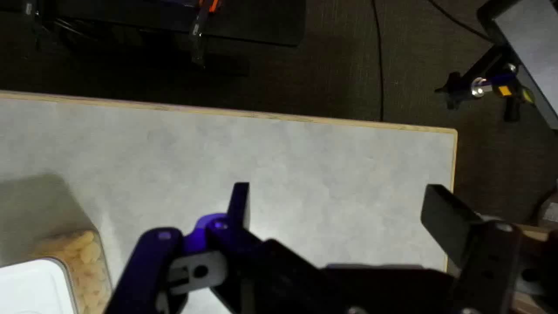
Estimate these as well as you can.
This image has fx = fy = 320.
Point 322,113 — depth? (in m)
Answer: 1.30 metres
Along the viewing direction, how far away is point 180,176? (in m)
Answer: 0.54 metres
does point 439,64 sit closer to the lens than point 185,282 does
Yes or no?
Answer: No
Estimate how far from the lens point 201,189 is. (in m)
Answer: 0.55 metres
